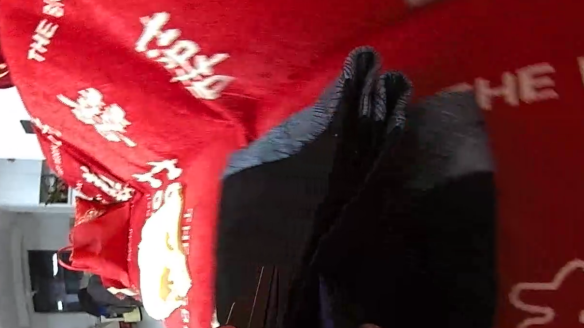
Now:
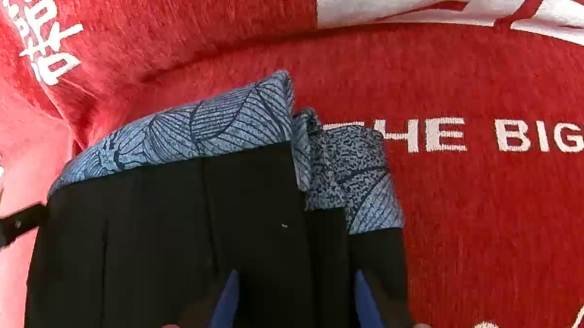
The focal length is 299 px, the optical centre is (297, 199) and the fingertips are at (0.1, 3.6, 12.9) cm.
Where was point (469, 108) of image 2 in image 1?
[554, 53]
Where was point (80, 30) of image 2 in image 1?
[226, 57]
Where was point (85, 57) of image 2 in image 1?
[237, 74]
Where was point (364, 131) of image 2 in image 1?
[456, 93]
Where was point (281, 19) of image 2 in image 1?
[378, 11]
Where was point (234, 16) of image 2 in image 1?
[339, 18]
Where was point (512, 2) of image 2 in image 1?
out of view
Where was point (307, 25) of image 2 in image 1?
[402, 9]
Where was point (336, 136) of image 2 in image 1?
[432, 101]
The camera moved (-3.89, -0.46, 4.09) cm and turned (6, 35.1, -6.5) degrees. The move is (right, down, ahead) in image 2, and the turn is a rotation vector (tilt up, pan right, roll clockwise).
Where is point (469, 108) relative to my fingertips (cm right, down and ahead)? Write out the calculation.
Match in image 1: (554, 53)
Lens distortion: too large to triangulate
Estimated depth: about 16.6 cm
Right of the camera: about 11.4 cm
Down from the camera: about -5.9 cm
From the fingertips = (right, down, depth) - fingertips = (11.4, -5.9, 16.6) - (0.1, 3.6, 12.9) = (11.3, -9.5, 3.7) cm
Between the fingers? no
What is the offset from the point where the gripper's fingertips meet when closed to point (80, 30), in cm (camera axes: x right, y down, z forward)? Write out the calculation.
Match in image 1: (226, 57)
Lens distortion: too large to triangulate
Estimated depth: about 15.8 cm
Right of the camera: about -17.0 cm
Down from the camera: about -13.2 cm
From the fingertips = (right, down, depth) - fingertips = (-17.0, -13.2, 15.8) - (0.1, 3.6, 12.9) = (-17.1, -16.8, 2.9) cm
Between the fingers? no
